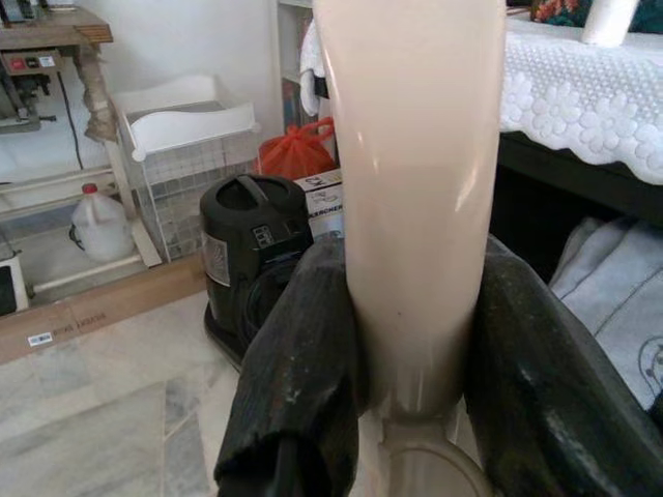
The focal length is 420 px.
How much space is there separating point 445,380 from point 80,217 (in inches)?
54.09

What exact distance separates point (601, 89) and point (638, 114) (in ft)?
0.155

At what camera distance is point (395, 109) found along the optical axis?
2.30 inches

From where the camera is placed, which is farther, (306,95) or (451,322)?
(306,95)

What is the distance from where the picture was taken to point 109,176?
130.4 cm

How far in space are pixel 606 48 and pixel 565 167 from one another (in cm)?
13.4

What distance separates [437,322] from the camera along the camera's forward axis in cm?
6.3

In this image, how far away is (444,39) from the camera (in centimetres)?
5.6

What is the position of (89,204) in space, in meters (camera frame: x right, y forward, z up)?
(-0.700, 1.210, 0.112)

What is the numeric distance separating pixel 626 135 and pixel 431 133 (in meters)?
0.515

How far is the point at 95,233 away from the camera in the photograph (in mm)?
1227

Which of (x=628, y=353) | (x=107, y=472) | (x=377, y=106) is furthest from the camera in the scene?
(x=107, y=472)

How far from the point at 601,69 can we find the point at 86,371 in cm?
113.6

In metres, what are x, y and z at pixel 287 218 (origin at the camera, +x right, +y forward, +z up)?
(-0.089, 0.852, 0.049)

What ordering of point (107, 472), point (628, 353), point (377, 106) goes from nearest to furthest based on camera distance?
point (377, 106) < point (628, 353) < point (107, 472)

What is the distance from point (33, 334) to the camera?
1.017 metres

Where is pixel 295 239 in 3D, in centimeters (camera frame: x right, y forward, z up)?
(-7.2, 84.2, 0.7)

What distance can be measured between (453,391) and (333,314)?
0.025 m

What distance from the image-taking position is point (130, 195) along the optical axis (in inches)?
52.95

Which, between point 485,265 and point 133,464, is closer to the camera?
point 485,265

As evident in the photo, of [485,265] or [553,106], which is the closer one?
[485,265]

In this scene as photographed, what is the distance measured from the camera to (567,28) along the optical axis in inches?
21.19

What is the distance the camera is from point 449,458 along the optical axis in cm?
6.2
